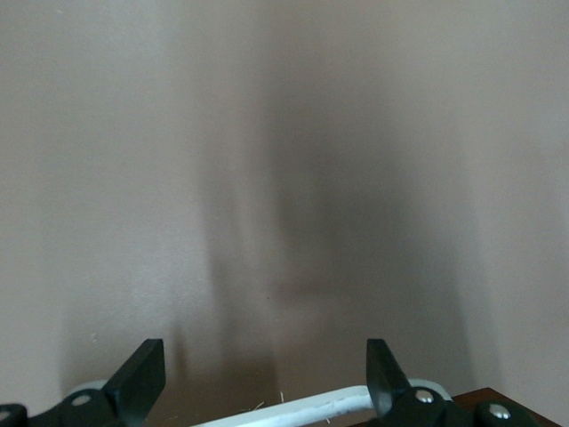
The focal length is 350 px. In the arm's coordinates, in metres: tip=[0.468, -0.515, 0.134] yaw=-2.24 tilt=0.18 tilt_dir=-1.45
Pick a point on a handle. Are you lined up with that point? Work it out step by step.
Handle: at (293, 410)
Where the gripper would land: (255, 295)
Offset right in the picture ≈ 0.014 m
Offset up in the picture ≈ -0.032 m
Picture right, in the arm's axes = (cos(yaw), sin(yaw)) = (cos(-2.24), sin(-2.24)) = (-0.620, -0.784)
Picture up, in the arm's axes = (-sin(yaw), cos(yaw)) = (0.784, -0.620)
Move = offset right * picture right + offset up * picture up = 0.014 * (-0.620, -0.784) + (-0.032) * (0.784, -0.620) = (-0.034, 0.009) m
Goal = tip + move = (0.468, -0.515) + (-0.034, 0.009) = (0.434, -0.506) m
Distance to move = sqrt((-0.034)^2 + 0.009^2) = 0.035 m
Lined up (within 0.02 m)? 0.035 >= 0.02, so no
